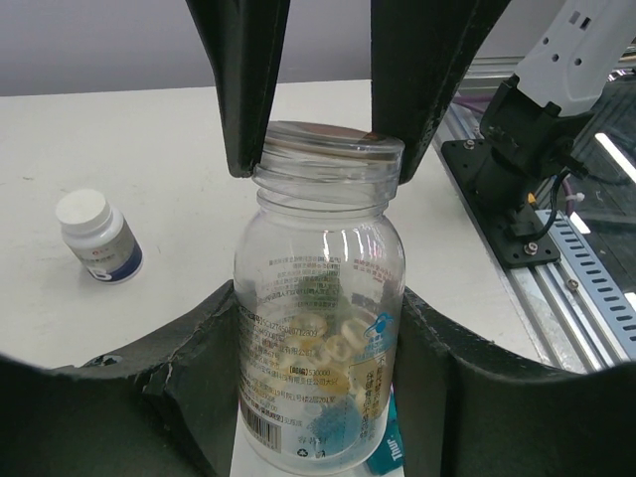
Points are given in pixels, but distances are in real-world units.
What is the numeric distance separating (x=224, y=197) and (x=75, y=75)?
1.111 feet

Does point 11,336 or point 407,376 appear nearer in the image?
point 407,376

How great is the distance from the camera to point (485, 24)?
9.0cm

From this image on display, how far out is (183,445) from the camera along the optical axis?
77mm

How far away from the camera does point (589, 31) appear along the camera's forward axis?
0.297 m

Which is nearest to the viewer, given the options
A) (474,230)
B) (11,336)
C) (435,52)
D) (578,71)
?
(435,52)

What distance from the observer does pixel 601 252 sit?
435mm

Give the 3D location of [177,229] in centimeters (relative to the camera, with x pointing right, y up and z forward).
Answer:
(-15.0, 1.4, 41.4)

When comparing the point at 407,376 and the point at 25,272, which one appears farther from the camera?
the point at 25,272

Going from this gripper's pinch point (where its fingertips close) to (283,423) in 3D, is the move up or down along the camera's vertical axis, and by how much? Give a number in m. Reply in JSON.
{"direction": "down", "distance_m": 0.033}

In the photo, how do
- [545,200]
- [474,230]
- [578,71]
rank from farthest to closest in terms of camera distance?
[545,200] → [474,230] → [578,71]

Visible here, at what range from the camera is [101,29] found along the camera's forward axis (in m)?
0.527

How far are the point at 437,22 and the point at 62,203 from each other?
12.91 inches

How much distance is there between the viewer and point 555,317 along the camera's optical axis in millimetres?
384

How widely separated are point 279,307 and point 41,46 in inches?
25.03

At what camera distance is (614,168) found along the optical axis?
20.63 inches

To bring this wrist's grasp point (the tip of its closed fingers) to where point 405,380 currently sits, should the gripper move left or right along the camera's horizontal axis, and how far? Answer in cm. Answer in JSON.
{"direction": "right", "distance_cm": 2.5}

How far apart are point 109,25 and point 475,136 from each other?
1.724 ft

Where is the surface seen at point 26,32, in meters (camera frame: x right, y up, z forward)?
(-0.389, 0.280, 0.514)

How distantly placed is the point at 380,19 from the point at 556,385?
11.0 cm

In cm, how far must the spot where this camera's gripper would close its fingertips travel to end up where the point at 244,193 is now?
32.1

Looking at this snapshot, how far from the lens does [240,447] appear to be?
0.297 meters

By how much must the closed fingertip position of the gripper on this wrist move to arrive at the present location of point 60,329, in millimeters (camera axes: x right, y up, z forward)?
(-229, -59, 192)

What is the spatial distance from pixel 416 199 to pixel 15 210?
44.6 centimetres

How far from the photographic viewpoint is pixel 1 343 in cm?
33.1

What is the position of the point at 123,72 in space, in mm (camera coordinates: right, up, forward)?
(-291, 254, 576)
